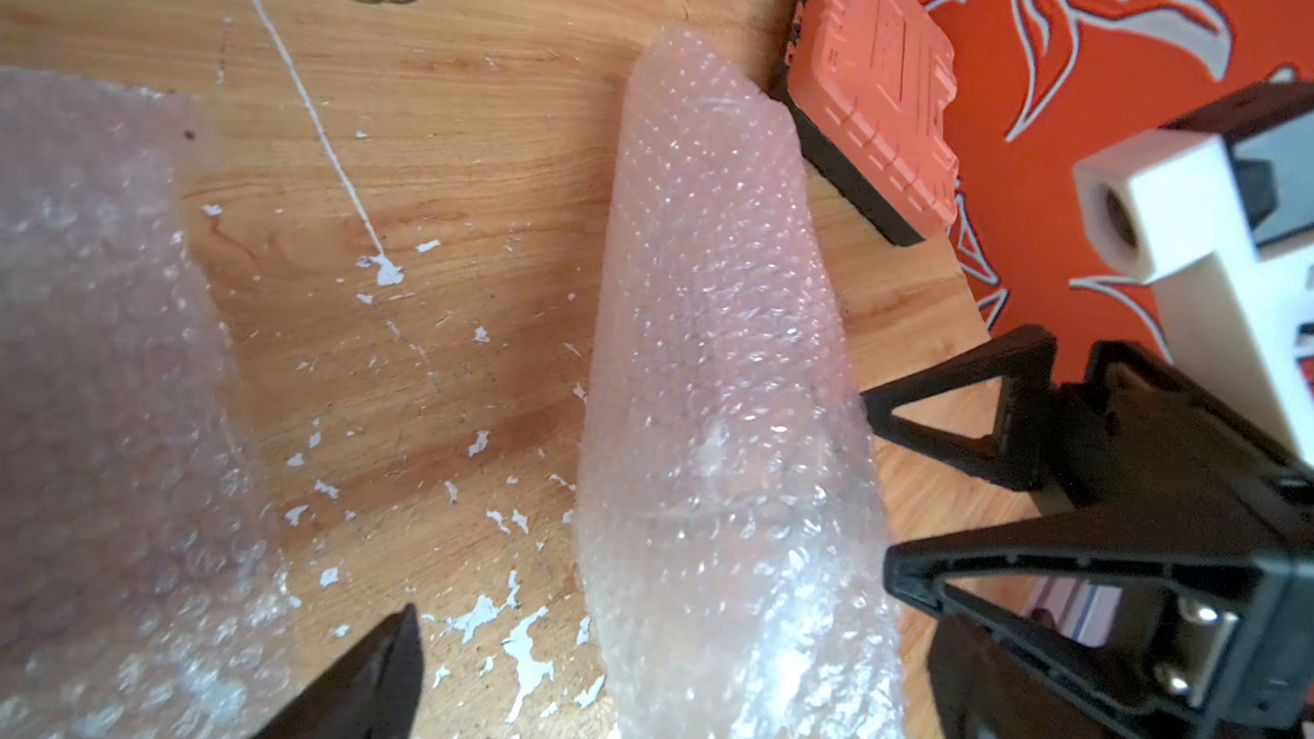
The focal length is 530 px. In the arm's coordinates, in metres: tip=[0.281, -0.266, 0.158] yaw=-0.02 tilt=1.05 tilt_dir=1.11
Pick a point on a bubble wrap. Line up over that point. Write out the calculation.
Bubble wrap: at (732, 518)
Going straight down, the gripper lands at: (459, 619)
Error right in the image ≈ 0.042 m
Error up in the image ≈ 0.026 m
Image right, in the arm's axes = (cos(yaw), sin(yaw)) = (cos(-0.02), sin(-0.02)) = (1.000, -0.020)
Image up, in the arm's axes = (-sin(yaw), cos(yaw)) = (0.020, 1.000)
Move = error right × image right + error up × image up = 0.042 × (1.000, -0.020) + 0.026 × (0.020, 1.000) = (0.043, 0.025) m
New position = tip + move = (0.281, -0.266) + (0.043, 0.025) = (0.324, -0.241) m
Length of the move = √(0.043² + 0.025²) = 0.050 m
Lined up before moving (within 0.02 m)? 0.050 ≥ 0.02, so no
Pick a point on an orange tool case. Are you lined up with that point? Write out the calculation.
Orange tool case: at (863, 85)
Going straight down, the gripper lands at: (459, 619)
Error right in the image ≈ 0.227 m
Error up in the image ≈ 0.348 m
Image right, in the arm's axes = (cos(yaw), sin(yaw)) = (cos(-0.02), sin(-0.02)) = (1.000, -0.020)
Image up, in the arm's axes = (-sin(yaw), cos(yaw)) = (0.020, 1.000)
Move = error right × image right + error up × image up = 0.227 × (1.000, -0.020) + 0.348 × (0.020, 1.000) = (0.234, 0.343) m
New position = tip + move = (0.281, -0.266) + (0.234, 0.343) = (0.515, 0.077) m
Length of the move = √(0.234² + 0.343²) = 0.415 m
Lined up (within 0.02 m)? 0.415 ≥ 0.02, so no
